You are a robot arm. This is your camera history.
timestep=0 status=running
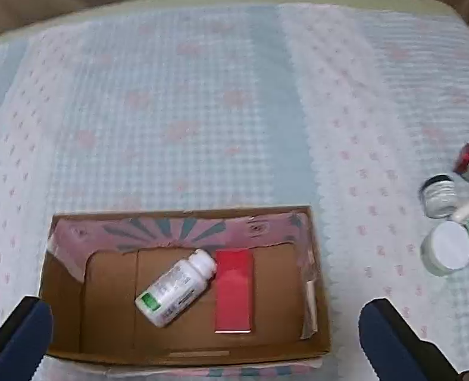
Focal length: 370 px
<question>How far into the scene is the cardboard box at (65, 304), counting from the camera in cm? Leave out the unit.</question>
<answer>40.0</answer>
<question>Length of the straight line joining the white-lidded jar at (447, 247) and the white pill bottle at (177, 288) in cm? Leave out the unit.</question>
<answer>36.3</answer>
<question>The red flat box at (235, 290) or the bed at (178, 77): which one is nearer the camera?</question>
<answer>red flat box</answer>
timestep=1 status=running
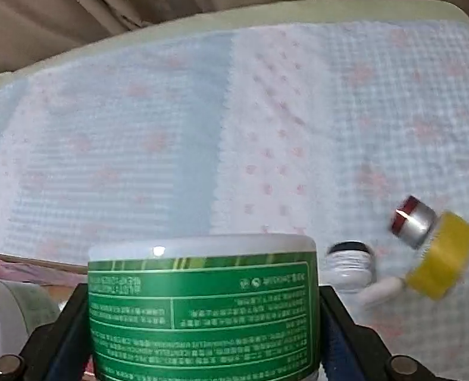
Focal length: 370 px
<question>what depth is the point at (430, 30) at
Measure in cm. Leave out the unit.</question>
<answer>56.7</answer>
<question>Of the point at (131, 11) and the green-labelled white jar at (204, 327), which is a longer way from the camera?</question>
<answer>point at (131, 11)</answer>
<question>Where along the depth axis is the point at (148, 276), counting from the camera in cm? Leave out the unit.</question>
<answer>7.9</answer>
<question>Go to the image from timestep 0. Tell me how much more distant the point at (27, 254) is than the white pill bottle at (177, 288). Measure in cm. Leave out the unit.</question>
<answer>6.8</answer>
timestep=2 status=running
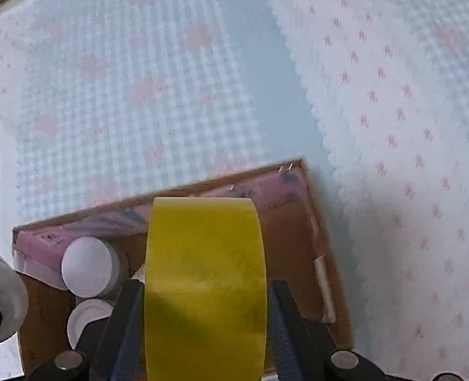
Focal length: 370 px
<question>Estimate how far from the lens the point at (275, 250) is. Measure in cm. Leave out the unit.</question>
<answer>38.5</answer>
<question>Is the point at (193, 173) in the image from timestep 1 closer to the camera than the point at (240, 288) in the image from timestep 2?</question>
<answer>No</answer>
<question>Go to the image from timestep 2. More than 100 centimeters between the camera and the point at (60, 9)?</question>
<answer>No</answer>
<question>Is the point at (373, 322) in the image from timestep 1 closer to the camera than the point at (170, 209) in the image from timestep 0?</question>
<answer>Yes</answer>
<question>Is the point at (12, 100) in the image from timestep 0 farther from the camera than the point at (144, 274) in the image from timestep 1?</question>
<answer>Yes</answer>
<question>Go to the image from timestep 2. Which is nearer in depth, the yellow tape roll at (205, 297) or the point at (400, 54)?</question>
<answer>yellow tape roll at (205, 297)</answer>
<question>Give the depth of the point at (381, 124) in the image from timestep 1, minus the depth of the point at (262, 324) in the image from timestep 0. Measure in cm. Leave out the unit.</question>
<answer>7.1</answer>
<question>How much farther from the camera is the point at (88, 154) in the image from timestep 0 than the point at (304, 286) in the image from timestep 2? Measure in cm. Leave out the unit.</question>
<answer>19.9</answer>
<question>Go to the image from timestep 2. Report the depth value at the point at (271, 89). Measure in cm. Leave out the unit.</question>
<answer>43.3</answer>
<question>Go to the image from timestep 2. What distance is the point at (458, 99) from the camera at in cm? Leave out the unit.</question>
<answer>38.3</answer>
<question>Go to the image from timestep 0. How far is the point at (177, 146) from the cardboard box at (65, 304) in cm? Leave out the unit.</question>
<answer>29.0</answer>
